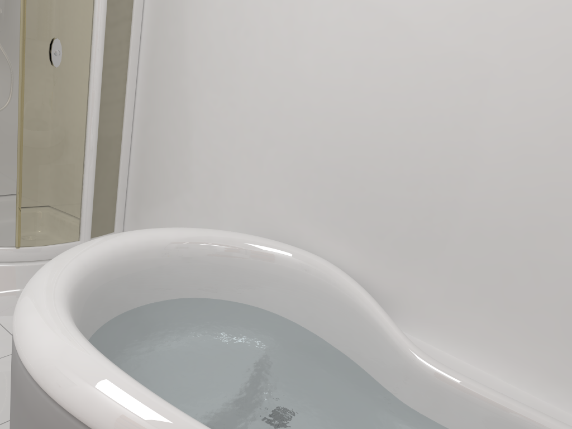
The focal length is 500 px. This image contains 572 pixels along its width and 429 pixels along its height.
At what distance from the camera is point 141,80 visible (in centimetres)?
225

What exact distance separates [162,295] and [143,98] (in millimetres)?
1047

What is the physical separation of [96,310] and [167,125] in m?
1.03

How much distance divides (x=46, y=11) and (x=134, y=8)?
1.28 feet

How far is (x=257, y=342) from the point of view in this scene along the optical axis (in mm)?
1507

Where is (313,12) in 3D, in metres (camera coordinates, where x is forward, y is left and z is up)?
(1.67, -0.09, 0.68)

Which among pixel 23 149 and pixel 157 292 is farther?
pixel 23 149

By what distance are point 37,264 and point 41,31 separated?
955 mm

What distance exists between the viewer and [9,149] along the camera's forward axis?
276 cm

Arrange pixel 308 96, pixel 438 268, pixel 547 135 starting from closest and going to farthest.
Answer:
pixel 547 135
pixel 438 268
pixel 308 96

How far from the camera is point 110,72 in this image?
2124 millimetres

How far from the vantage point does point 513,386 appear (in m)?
1.43

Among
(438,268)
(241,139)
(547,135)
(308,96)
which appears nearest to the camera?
(547,135)

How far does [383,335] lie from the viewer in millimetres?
1423

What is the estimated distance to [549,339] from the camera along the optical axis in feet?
4.46

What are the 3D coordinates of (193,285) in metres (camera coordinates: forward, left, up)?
(1.68, 0.31, -0.24)

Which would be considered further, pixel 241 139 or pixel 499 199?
pixel 241 139

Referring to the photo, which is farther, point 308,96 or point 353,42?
point 308,96

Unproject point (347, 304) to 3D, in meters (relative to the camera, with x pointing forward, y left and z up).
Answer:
(1.54, -0.19, -0.28)

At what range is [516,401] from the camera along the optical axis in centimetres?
123

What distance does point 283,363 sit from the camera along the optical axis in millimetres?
1424

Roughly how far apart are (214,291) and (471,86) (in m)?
1.04

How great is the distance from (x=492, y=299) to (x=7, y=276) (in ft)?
6.20
